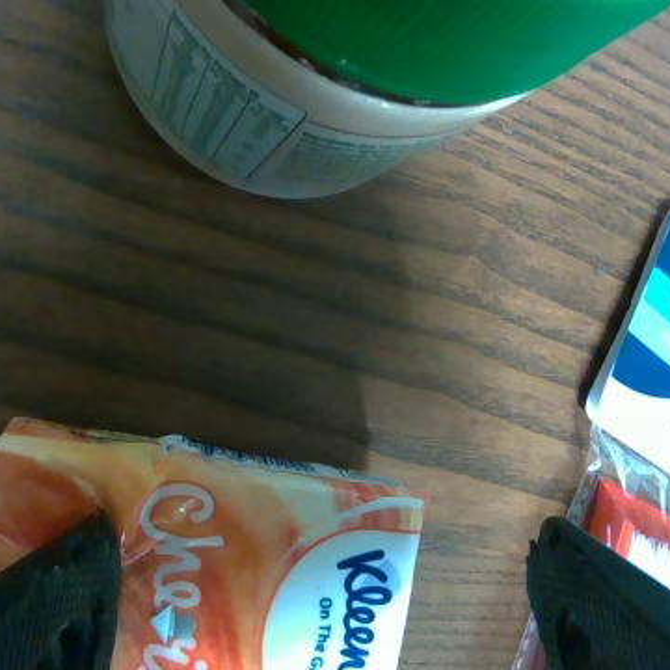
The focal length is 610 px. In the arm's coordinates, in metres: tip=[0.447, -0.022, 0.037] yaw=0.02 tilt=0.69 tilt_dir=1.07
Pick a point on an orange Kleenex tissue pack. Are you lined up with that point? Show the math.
Orange Kleenex tissue pack: pixel (207, 557)
Going straight down, the gripper lands at: (307, 543)
Error right in the image ≈ -0.016 m
Error up in the image ≈ -0.002 m
Image right, in the arm's axes = (cos(yaw), sin(yaw)) = (cos(0.02), sin(0.02)) = (1.000, 0.020)
Image up, in the arm's axes = (-sin(yaw), cos(yaw)) = (-0.020, 1.000)
Move = error right × image right + error up × image up = -0.016 × (1.000, 0.020) + (-0.002) × (-0.020, 1.000) = (-0.016, -0.002) m
New position = tip + move = (0.447, -0.022) + (-0.016, -0.002) = (0.431, -0.024) m
Length of the move = √((-0.016)² + (-0.002)²) = 0.016 m
Lined up (within 0.02 m)? 0.016 < 0.02, so yes
